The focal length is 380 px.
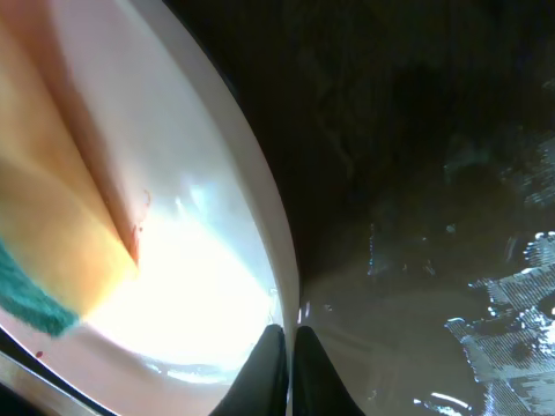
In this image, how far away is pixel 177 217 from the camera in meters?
0.109

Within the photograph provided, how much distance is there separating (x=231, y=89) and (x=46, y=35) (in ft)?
0.172

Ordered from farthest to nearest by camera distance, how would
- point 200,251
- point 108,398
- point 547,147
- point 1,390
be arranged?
point 1,390 → point 108,398 → point 200,251 → point 547,147

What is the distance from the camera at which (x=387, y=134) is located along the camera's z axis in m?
0.072

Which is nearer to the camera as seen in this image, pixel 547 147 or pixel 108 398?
pixel 547 147

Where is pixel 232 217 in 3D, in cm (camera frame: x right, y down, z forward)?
(-1.2, 0.3, 10.0)

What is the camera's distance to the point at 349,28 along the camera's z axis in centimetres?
6.6

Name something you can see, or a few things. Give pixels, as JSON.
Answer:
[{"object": "sponge", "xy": [27, 232]}]

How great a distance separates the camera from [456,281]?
0.080 metres

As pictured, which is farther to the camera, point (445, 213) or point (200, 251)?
point (200, 251)

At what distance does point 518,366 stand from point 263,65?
0.088 meters

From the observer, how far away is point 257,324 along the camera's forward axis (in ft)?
0.369

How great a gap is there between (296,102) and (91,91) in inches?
2.27

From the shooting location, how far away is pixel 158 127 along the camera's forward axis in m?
0.096

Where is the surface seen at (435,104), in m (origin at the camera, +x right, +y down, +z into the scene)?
(0.028, -0.018, 0.065)

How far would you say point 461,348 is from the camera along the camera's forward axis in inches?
3.48

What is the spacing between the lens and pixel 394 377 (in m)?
0.104

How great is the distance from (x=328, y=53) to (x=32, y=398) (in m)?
0.302
